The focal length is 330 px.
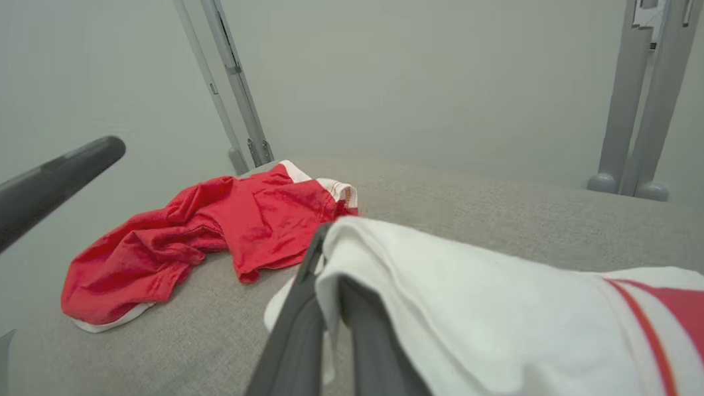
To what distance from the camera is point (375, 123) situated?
2.750ft

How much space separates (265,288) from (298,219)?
3.22 inches

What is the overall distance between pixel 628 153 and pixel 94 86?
113.5cm

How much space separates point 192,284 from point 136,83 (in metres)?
0.78

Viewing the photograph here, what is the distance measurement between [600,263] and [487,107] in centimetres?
47.3

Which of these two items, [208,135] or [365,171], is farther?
[208,135]

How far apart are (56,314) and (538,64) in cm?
77.6

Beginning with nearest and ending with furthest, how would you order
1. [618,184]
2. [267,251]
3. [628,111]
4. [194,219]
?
[267,251] < [194,219] < [628,111] < [618,184]

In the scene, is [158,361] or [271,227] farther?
[271,227]

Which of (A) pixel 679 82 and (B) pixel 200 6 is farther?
(B) pixel 200 6

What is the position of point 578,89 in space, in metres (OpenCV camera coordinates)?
(0.365, -0.175, 0.552)

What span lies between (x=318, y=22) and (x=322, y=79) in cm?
13.5

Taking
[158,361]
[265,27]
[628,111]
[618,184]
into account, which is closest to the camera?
[158,361]

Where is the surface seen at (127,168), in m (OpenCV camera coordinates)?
(-0.628, -0.084, 0.866)

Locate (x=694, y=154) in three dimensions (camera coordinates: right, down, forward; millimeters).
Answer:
(499, -63, 495)

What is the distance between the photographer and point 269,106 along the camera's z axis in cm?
105.9

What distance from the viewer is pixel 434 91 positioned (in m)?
0.70

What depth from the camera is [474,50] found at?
61.9 cm

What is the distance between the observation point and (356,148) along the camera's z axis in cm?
91.6

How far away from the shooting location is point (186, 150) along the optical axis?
98.2 cm

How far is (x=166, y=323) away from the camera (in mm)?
280

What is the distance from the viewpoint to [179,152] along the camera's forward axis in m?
0.97

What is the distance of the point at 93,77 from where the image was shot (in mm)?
765
